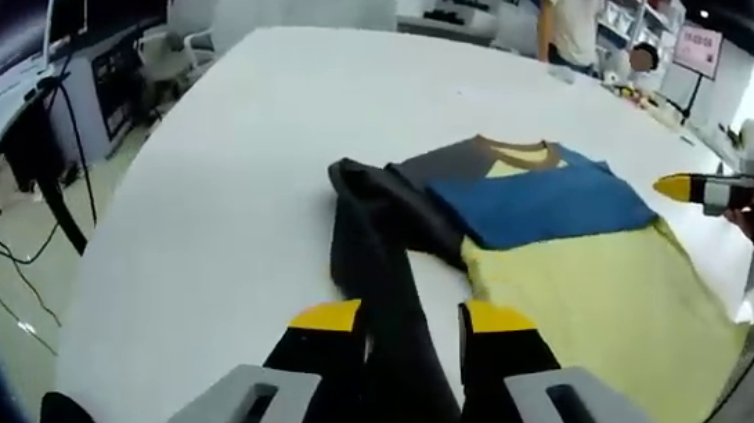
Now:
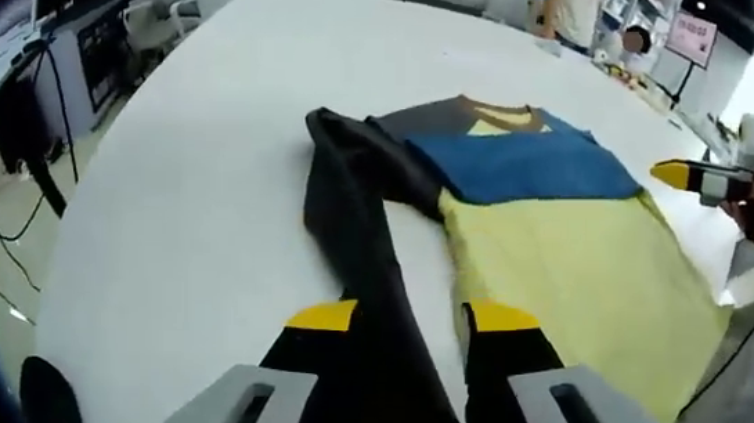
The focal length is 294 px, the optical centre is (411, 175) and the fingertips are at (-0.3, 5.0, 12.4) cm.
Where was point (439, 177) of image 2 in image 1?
[460, 225]
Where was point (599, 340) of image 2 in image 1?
[617, 371]
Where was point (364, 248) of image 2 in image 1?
[388, 299]
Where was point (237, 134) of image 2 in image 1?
[258, 183]
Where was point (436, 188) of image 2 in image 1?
[458, 237]
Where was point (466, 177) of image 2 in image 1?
[487, 222]
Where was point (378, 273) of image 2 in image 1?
[403, 322]
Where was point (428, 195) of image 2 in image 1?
[450, 244]
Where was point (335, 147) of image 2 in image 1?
[357, 200]
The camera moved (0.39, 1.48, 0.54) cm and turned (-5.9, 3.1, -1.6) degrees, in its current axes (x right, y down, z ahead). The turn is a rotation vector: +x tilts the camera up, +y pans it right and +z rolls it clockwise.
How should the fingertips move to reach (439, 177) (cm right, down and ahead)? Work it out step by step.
In image 1: (460, 225)
Lens distortion: small
Corrected for the turn = (460, 225) rotated by (5.9, -3.1, 1.6) degrees = (442, 195)
Parallax in y = 195 - 177 = 18 px
Pixels from centre = 195 - 175 = 20 px
Depth = (focal length * move down - pixels from centre * move ahead) / parallax = (294 * 1.48 - 20 * 0.54) / 18 = (435.12 - 10.8) / 18 = 424.32 / 18 = 23.6 cm
Right of the camera = (x - centre x) * depth / focal length = (439 - 411) * 23.6 / 294 = 2.2 cm
Down from the camera = (y - centre y) * depth / focal length = (177 - 175) * 23.6 / 294 = 0.2 cm
Offset = (right, down, depth) - fingertips = (2.2, 0.2, 23.6) - (-0.3, 5.0, 12.4) = (2.5, -4.8, 11.2) cm
If I closed now, would that point be between the fingertips? no
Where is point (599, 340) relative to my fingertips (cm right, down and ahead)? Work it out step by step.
In image 1: (617, 371)
Lens distortion: too large to triangulate
Estimated depth ≈ 15.3 cm
Right of the camera ≈ 13.5 cm
Down from the camera ≈ 11.9 cm
Offset = (right, down, depth) - fingertips = (13.5, 11.9, 15.3) - (-0.3, 5.0, 12.4) = (13.8, 6.9, 2.9) cm
If I closed now, would that point be between the fingertips? no
